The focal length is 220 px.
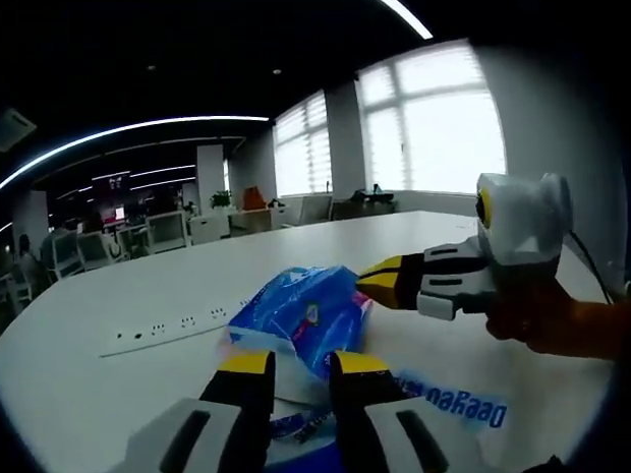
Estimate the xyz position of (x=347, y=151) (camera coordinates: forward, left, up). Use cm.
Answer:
(283.1, -45.0, 119.9)

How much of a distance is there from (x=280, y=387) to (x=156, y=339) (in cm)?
17.2

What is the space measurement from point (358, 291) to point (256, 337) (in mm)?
113

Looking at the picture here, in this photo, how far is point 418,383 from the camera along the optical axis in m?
0.109

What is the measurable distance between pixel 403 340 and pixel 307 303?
0.106 metres

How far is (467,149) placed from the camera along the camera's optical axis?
5.206 ft

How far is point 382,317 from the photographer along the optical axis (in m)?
0.231

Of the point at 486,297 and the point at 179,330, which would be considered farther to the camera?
the point at 179,330

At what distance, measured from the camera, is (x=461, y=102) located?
148.1 centimetres

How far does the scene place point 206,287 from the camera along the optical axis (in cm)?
34.3

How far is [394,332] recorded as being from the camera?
0.201m

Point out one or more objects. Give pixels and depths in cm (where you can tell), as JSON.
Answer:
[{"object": "white power strip", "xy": [165, 331], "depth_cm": 20.1}, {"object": "orange sleeve", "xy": [566, 331]}]

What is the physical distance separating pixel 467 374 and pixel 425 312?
0.073m

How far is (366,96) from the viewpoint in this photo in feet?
7.906

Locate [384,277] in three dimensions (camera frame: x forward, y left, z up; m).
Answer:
(0.203, -0.068, -0.040)

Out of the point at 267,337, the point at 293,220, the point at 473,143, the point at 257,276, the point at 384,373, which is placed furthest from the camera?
the point at 293,220

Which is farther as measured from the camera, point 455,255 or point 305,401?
point 455,255

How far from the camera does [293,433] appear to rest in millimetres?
83
